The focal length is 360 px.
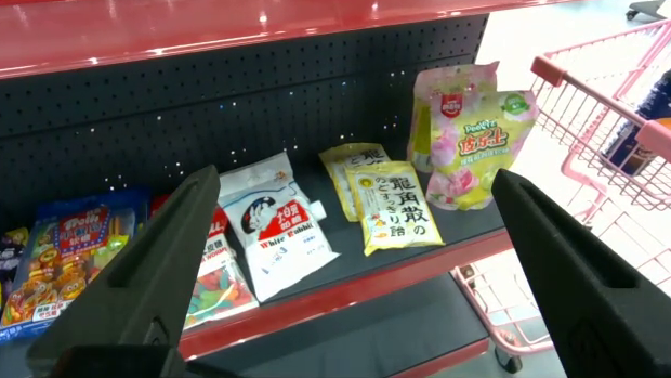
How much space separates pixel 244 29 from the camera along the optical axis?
22.8cm

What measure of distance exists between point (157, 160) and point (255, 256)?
0.844 feet

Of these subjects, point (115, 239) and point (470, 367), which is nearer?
point (115, 239)

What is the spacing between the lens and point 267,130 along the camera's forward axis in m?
0.657

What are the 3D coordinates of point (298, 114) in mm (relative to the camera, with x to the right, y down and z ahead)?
(-69, -137, 659)

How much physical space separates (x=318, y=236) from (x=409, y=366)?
1.582 ft

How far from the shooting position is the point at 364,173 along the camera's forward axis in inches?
26.04

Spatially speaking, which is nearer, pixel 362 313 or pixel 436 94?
pixel 436 94

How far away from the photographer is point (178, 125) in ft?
1.934

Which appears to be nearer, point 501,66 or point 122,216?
point 122,216

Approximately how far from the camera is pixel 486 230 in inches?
24.19

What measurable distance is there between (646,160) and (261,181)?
1.896 feet

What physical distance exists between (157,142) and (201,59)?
16.3cm

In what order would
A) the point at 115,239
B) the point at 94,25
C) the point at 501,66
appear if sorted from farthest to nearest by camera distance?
the point at 501,66 > the point at 115,239 > the point at 94,25

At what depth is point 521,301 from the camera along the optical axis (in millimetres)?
916

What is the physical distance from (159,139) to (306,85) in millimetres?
266

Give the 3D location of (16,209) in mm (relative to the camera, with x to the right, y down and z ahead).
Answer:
(-524, 34, 573)

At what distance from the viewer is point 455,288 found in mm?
958

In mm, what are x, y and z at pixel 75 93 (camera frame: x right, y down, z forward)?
(-376, -138, 508)

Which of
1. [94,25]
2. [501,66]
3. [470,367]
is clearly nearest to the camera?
[94,25]

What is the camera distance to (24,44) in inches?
7.75

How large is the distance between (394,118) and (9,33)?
633mm

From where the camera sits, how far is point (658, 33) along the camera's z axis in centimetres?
72.1
